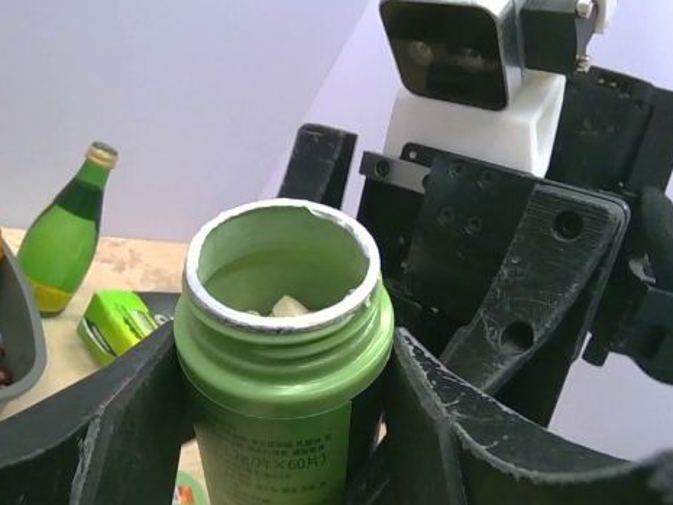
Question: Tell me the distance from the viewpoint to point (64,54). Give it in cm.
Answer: 59.7 centimeters.

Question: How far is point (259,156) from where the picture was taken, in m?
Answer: 0.920 meters.

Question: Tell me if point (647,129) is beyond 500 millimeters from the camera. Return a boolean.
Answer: False

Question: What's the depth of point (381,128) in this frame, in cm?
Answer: 86.5 centimeters.

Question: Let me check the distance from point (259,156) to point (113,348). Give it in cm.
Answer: 46.6 centimeters.

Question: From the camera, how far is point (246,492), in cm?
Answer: 12.7 centimeters.

